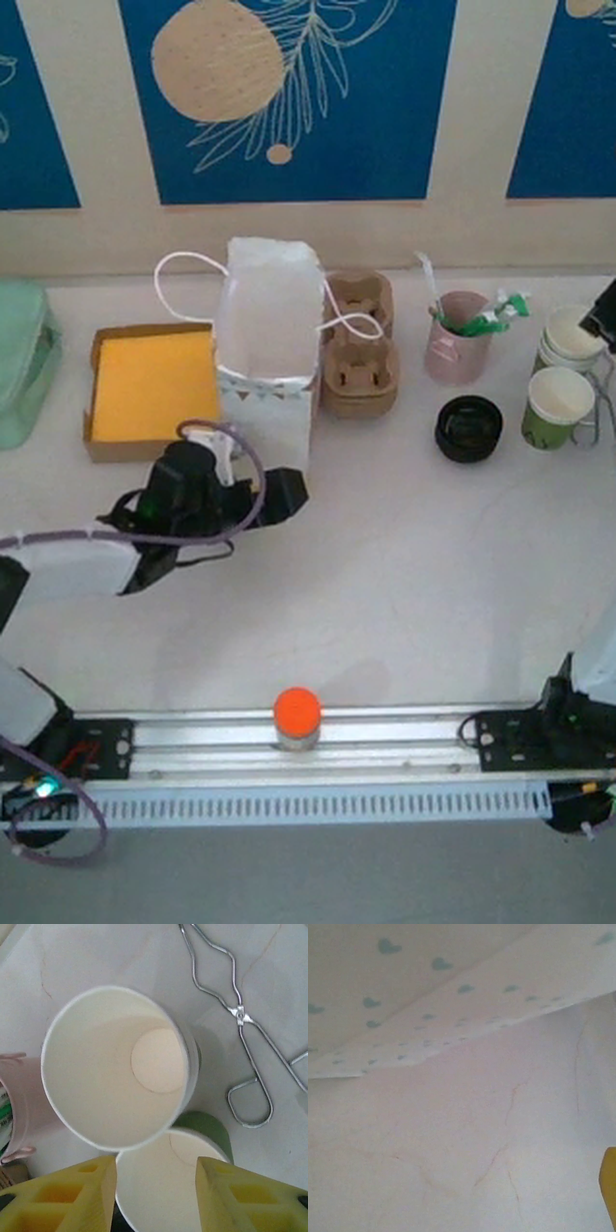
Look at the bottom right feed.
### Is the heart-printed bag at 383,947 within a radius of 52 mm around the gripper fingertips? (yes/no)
no

